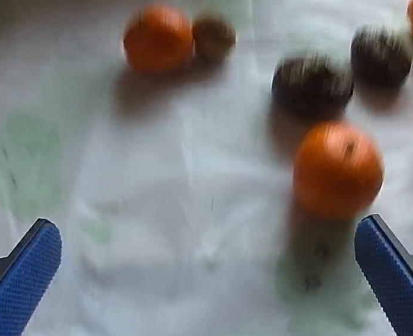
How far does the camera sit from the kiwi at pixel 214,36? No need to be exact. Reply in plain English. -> The kiwi at pixel 214,36 is at a depth of 194 millimetres.
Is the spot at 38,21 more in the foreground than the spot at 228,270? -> no
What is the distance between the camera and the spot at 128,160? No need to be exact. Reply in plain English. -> The distance between the lens and the spot at 128,160 is 172 millimetres.
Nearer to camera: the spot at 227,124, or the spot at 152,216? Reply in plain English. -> When the spot at 227,124 and the spot at 152,216 are compared by distance to the camera, the closer is the spot at 152,216.
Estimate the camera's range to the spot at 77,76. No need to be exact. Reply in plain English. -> The camera is separated from the spot at 77,76 by 201 millimetres.
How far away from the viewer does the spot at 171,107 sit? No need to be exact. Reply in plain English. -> The camera sees the spot at 171,107 at a depth of 188 millimetres.
